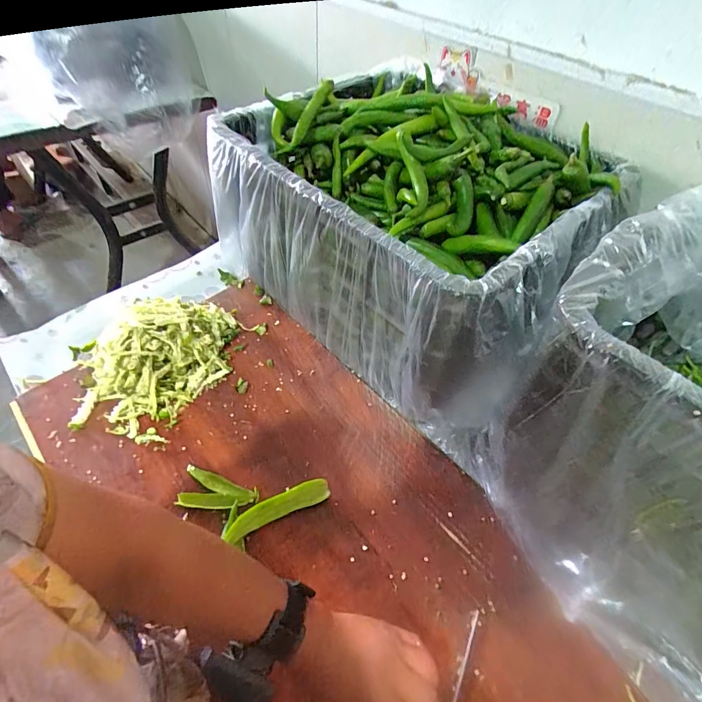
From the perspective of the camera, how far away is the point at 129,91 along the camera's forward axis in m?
0.976

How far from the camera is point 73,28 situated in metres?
0.906

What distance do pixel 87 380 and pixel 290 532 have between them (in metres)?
0.366

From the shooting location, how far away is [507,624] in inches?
16.22

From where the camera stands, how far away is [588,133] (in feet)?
1.699

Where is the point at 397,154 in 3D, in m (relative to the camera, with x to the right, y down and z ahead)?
(0.059, -0.252, 0.501)

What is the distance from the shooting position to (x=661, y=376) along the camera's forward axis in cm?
27.3

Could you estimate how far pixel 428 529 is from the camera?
0.463 metres

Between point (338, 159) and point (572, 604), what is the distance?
0.598 meters

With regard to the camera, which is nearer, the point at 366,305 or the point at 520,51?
the point at 366,305

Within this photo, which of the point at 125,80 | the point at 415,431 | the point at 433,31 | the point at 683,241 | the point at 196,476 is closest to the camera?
the point at 683,241

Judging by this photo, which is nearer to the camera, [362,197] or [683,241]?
[683,241]

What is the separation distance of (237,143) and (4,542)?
0.455 meters

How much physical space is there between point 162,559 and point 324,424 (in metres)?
0.285

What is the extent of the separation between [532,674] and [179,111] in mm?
1330

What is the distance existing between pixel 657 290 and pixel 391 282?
26.5cm

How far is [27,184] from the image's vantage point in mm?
1755

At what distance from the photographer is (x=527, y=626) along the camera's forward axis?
1.350ft

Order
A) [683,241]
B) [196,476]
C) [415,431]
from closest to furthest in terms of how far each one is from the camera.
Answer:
[683,241] < [196,476] < [415,431]

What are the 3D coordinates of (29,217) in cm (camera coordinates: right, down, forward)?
(-134.8, -55.8, 163.1)

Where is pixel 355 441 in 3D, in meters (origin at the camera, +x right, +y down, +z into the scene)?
(0.006, 0.123, 0.529)

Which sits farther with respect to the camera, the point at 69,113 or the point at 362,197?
the point at 69,113

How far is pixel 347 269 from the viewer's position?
0.469 metres
